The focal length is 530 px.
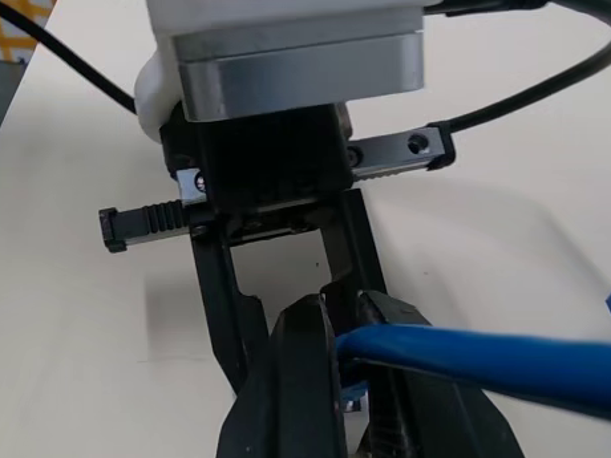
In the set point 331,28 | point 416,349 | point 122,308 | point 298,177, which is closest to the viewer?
point 416,349

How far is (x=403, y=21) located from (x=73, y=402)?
14.7 cm

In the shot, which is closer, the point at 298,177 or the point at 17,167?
the point at 298,177

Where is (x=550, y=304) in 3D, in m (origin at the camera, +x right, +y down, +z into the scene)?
(0.092, 0.029, 0.197)

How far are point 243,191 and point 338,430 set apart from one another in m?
0.07

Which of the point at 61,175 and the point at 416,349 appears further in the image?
the point at 61,175

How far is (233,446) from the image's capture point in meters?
0.06

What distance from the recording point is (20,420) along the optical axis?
0.16 m

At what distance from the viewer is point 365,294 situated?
9.5 centimetres

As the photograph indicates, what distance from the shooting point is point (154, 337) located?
0.589 feet

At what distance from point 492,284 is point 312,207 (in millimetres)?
98

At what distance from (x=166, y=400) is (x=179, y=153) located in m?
0.08

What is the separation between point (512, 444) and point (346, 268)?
8.1 centimetres

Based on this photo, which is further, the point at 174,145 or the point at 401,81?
the point at 174,145

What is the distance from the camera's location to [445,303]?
0.639ft

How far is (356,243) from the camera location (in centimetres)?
13.7

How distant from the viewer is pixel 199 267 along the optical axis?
0.14m

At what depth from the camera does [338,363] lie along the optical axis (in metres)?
0.08

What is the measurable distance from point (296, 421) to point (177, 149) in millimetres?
91

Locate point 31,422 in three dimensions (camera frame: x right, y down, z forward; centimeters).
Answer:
(-8.6, 6.1, 15.7)

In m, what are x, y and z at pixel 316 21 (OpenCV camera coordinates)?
(0.002, -0.031, 0.082)

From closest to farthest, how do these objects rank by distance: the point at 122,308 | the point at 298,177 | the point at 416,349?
the point at 416,349 → the point at 298,177 → the point at 122,308

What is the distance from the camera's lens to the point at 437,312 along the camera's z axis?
0.19m
